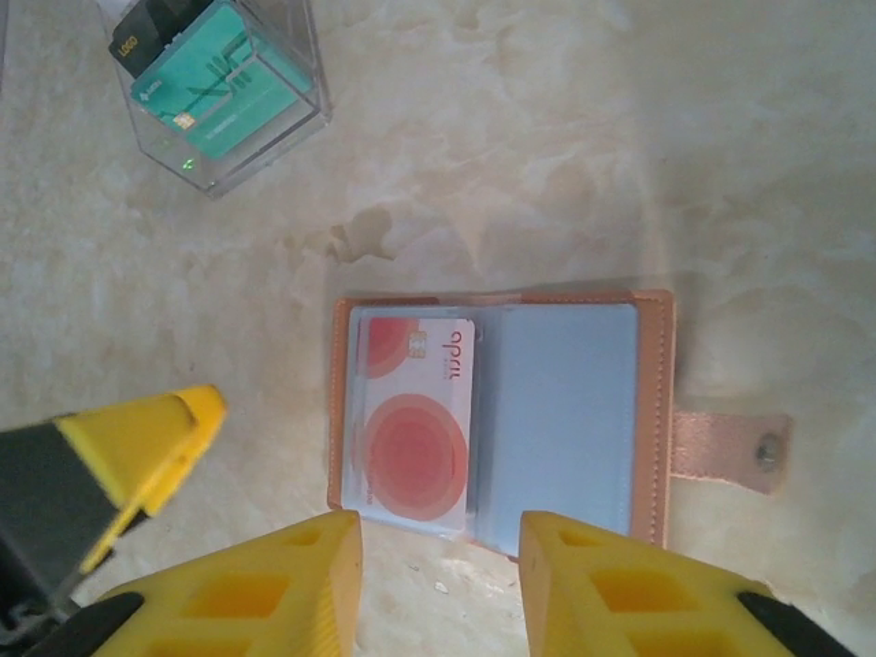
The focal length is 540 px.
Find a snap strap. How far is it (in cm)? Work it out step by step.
Pixel: (726, 449)
Edge pixels: (729, 482), (733, 415)
Apparent span = √((733 − 729)² + (482 − 415)²) = 67 px
Real span ≈ 2.2 cm
Depth = focal length × real span / apparent span = 540 × 2.2 / 67 = 17.7 cm
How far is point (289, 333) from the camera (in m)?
0.29
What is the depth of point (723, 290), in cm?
18.1
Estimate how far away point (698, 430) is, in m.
0.18
